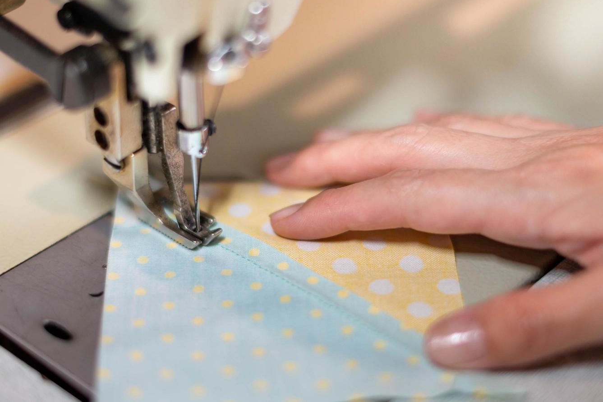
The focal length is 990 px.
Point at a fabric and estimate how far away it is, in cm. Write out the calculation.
Location: (257, 321)
Edge pixels: (104, 298), (516, 394)
Size in pixels = sqrt((516 - 104)**2 + (394 - 298)**2) = 423 px
Actual size ~ 10.2 cm
Depth = focal length * actual size / size in pixels = 990 * 10.2 / 423 = 23.9 cm
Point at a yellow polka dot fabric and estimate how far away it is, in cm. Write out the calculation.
Location: (351, 257)
Edge pixels: (203, 193), (460, 299)
Size in pixels = sqrt((460 - 203)**2 + (299 - 193)**2) = 278 px
Actual size ~ 7.4 cm
Depth = focal length * actual size / size in pixels = 990 * 7.4 / 278 = 26.4 cm
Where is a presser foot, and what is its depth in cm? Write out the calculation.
Location: (157, 203)
Edge pixels: (105, 162), (206, 244)
Size in pixels = sqrt((206 - 105)**2 + (244 - 162)**2) = 130 px
Actual size ~ 3.5 cm
Depth = focal length * actual size / size in pixels = 990 * 3.5 / 130 = 26.7 cm
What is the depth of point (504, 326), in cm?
22.8
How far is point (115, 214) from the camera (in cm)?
27.5
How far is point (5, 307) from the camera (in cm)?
24.8
